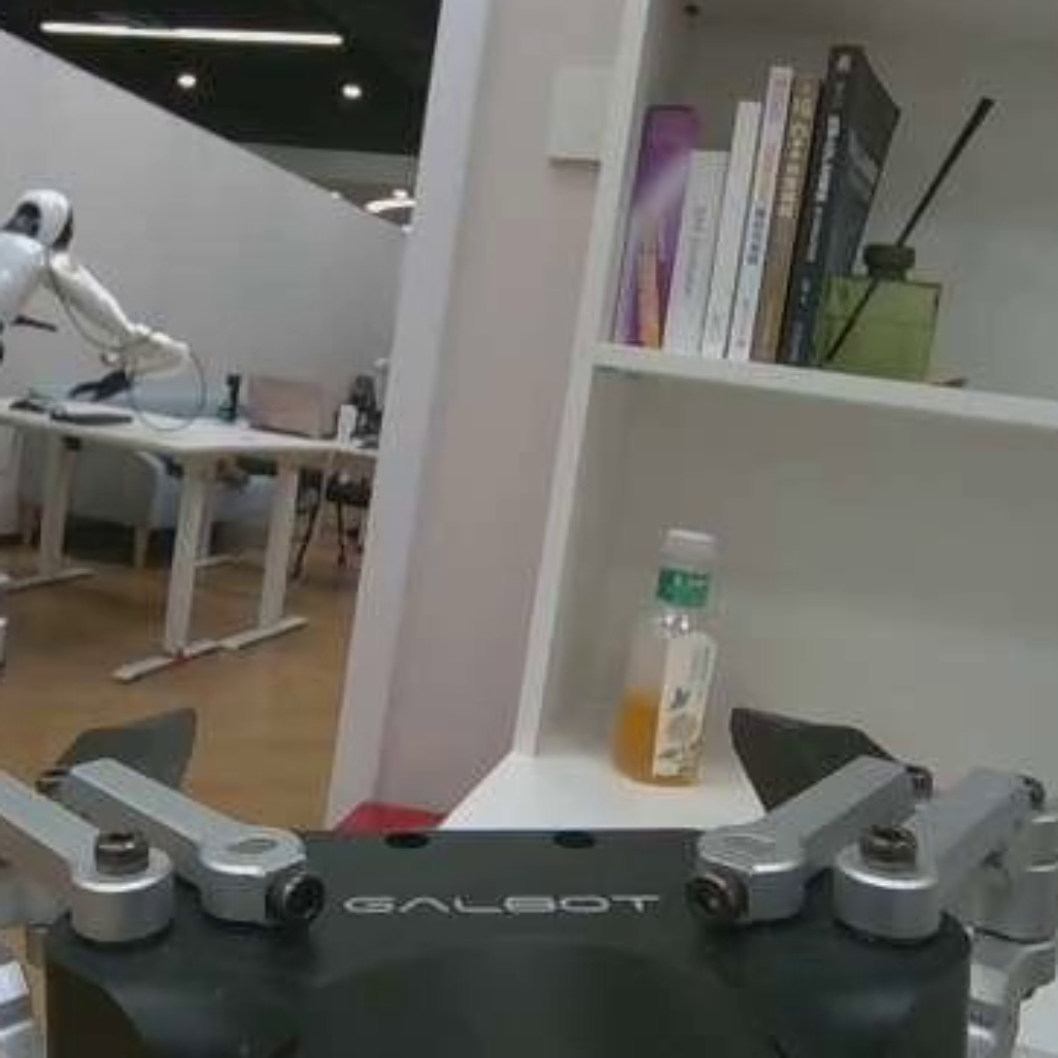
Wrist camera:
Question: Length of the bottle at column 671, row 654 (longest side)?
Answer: About 20.1 centimetres, I think.

